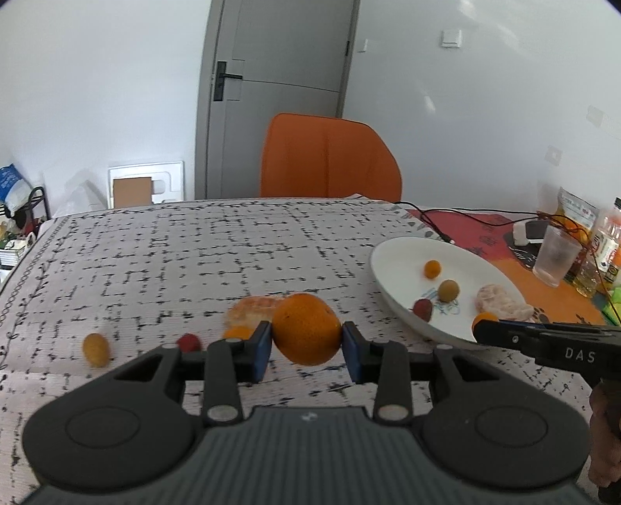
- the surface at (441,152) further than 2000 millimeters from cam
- No.
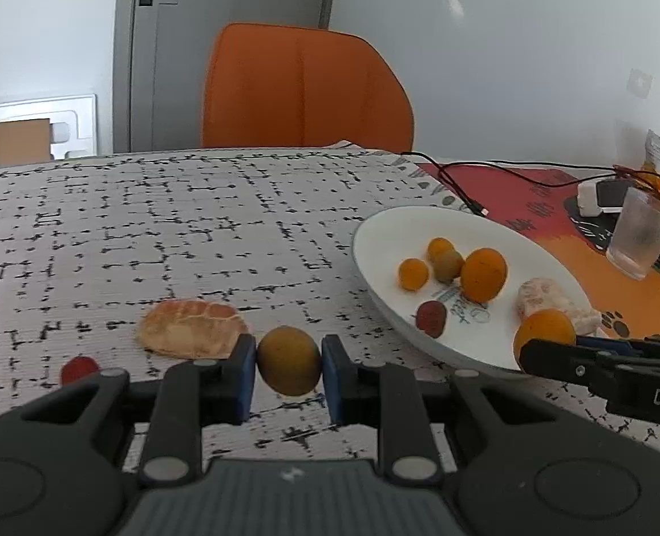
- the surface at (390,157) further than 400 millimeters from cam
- Yes.
